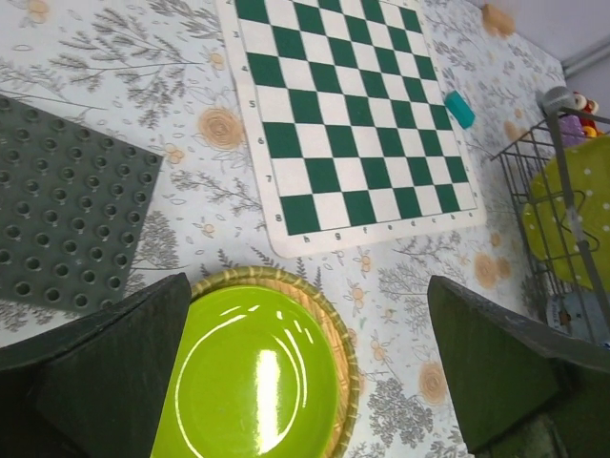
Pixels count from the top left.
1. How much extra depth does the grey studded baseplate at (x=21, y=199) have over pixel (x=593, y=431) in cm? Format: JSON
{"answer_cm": 19.8}
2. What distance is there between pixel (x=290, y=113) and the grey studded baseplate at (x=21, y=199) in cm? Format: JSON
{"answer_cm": 24.1}
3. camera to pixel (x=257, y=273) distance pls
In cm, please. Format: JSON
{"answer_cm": 31.7}
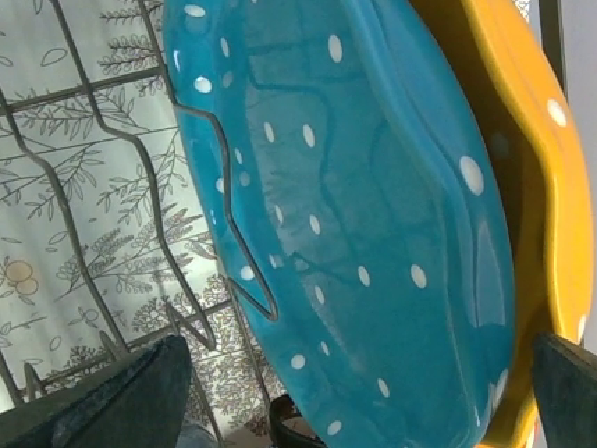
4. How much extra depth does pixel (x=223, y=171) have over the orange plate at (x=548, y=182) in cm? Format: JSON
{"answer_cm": 14.4}
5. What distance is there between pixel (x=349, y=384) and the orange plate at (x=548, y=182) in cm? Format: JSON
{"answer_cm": 13.4}
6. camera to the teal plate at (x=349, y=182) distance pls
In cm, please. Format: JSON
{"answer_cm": 17.7}
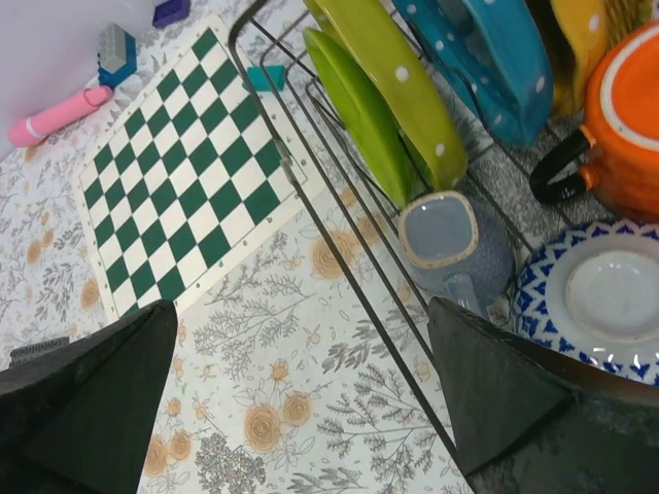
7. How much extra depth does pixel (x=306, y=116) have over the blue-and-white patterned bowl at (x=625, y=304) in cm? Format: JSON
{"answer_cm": 23.1}
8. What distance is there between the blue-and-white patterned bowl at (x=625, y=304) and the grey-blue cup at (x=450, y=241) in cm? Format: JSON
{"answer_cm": 9.0}
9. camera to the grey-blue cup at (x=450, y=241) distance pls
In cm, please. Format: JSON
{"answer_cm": 24.5}
